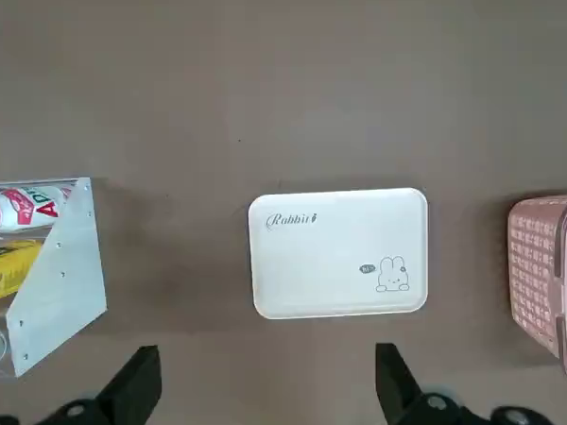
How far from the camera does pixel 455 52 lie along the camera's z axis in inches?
23.61

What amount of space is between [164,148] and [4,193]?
232 mm

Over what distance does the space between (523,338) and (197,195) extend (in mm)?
644

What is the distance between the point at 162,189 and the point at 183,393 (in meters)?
0.38

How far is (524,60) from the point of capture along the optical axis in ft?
1.97

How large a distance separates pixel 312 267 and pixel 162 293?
27.0cm

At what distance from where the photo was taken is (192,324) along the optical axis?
656 mm

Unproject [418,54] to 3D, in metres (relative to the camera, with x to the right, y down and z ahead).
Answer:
(0.223, -0.262, 0.601)

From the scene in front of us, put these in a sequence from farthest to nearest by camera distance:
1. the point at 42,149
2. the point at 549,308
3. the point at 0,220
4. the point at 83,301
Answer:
the point at 42,149, the point at 83,301, the point at 549,308, the point at 0,220

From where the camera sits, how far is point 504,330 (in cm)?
65.2

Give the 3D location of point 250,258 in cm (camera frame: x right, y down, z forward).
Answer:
(-5.7, 8.0, 64.0)

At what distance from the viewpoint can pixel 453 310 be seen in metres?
0.65

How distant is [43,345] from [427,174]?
0.63 meters

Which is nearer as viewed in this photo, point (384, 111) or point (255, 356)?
point (384, 111)

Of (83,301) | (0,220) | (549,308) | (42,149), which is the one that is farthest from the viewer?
(42,149)

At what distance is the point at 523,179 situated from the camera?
0.62 meters

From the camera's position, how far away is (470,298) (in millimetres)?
646

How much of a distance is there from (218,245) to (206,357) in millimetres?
210

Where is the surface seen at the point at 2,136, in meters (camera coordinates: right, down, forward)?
(-0.473, -0.128, 0.623)

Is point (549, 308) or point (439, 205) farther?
point (439, 205)

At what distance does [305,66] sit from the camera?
1.986 feet

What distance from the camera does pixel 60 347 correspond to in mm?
663

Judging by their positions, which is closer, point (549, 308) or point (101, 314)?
point (549, 308)
